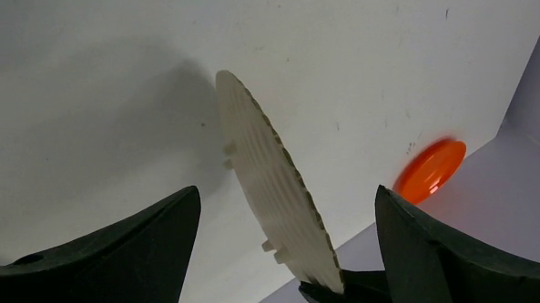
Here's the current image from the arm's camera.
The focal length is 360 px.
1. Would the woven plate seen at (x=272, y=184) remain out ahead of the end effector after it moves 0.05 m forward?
no
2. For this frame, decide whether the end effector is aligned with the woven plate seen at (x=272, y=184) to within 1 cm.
no
